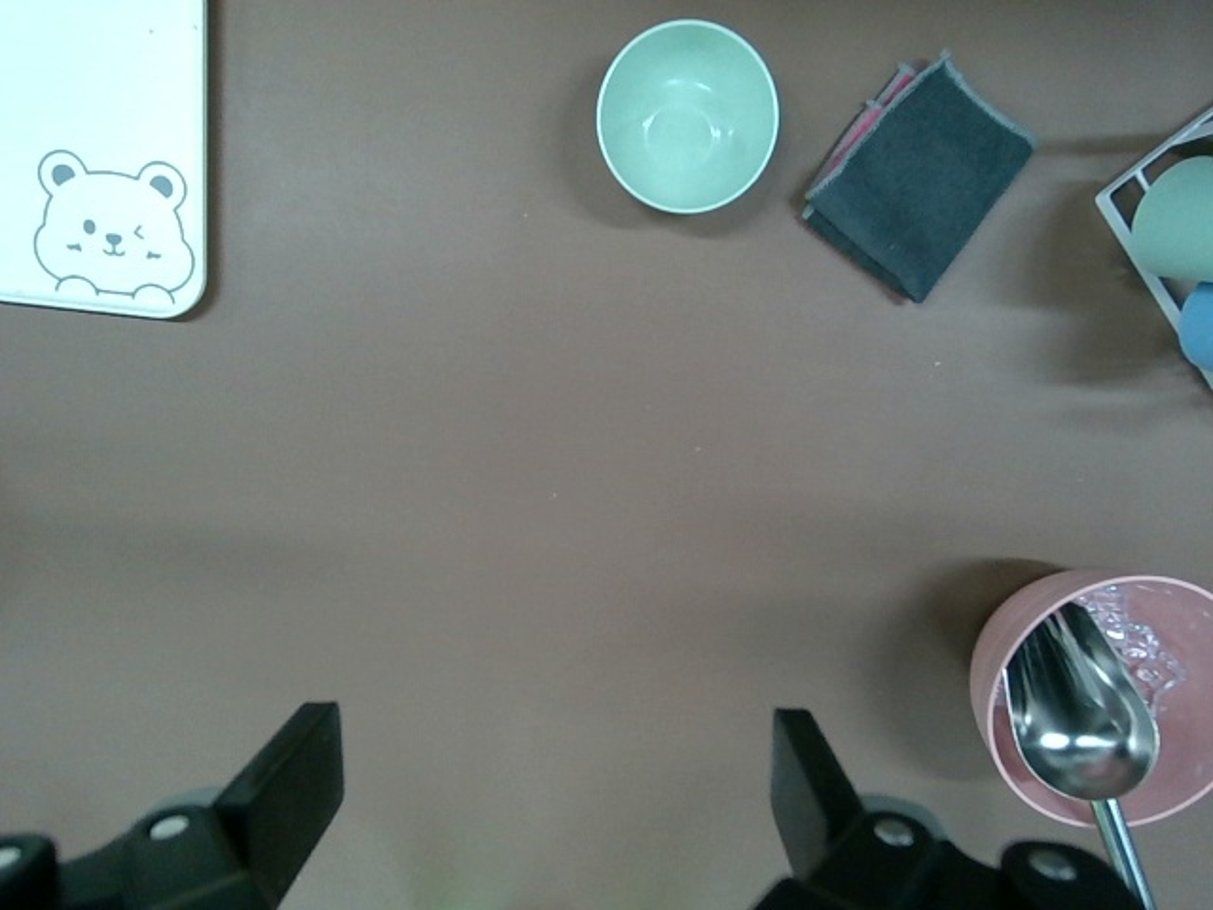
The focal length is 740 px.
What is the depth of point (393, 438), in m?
0.56
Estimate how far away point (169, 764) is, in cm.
60.9
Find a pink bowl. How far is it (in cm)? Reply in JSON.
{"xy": [1177, 607], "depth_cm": 53.8}
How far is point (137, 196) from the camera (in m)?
0.53
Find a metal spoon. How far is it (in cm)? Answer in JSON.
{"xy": [1085, 728], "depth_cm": 53.6}
